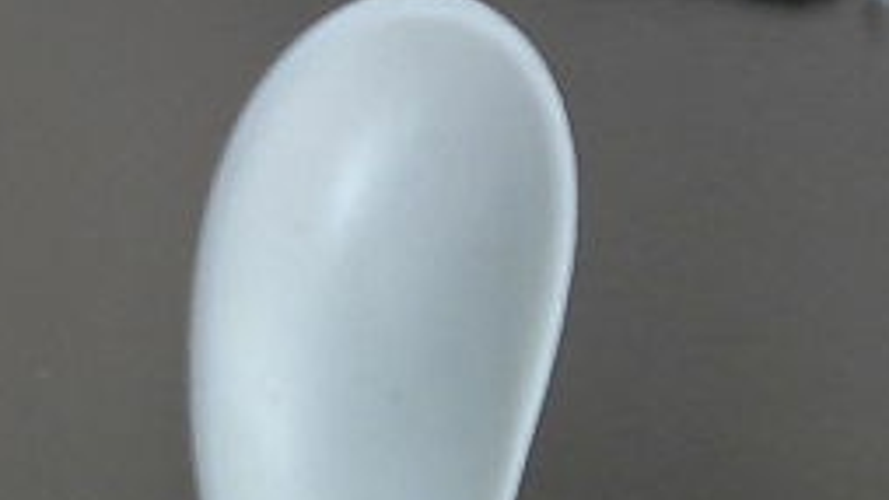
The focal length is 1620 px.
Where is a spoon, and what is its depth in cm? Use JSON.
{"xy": [383, 274], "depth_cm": 15.8}
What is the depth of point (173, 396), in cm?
36.9
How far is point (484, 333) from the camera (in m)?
0.16
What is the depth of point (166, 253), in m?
0.38
